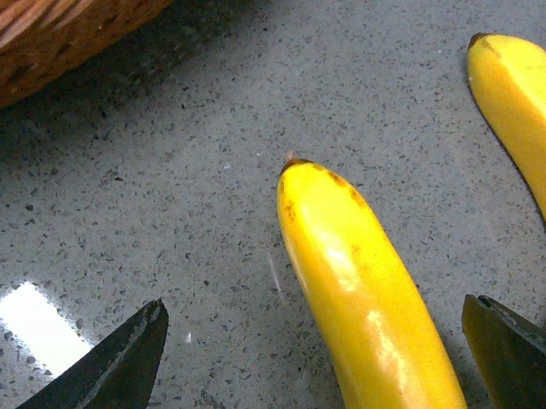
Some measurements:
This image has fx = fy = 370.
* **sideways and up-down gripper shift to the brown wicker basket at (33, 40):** Left 83 millimeters / up 63 millimeters
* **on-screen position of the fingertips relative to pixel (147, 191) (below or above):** Below
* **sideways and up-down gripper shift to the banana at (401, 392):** Right 31 millimeters / down 31 millimeters
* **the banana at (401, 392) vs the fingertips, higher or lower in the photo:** Lower
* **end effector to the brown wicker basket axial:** 51 millimeters
